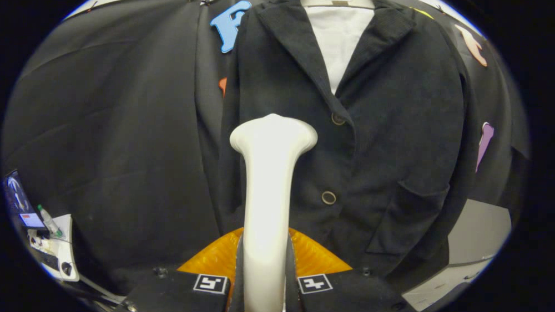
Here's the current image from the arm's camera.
Q1. the white plastic garment steamer at (268, 199) vs the dark corduroy jacket at (395, 122), which is further away
Reply in plain English.
A1. The dark corduroy jacket is the more distant one.

Q2. Tell me the distance from the camera to pixel (160, 198). Give it in centimeters. No need to be exact. Reply in plain English.
A2. Around 75 cm.

Q3. For this image, determine the depth of pixel (162, 224). Give it in centimeters. No need to be exact. Reply in plain English.
A3. Maybe 77 cm.

Q4. I'd like the distance from the camera to pixel (284, 57). Give it in centimeters. No need to be exact. Reply in plain English.
A4. The camera is 24 cm from pixel (284, 57).

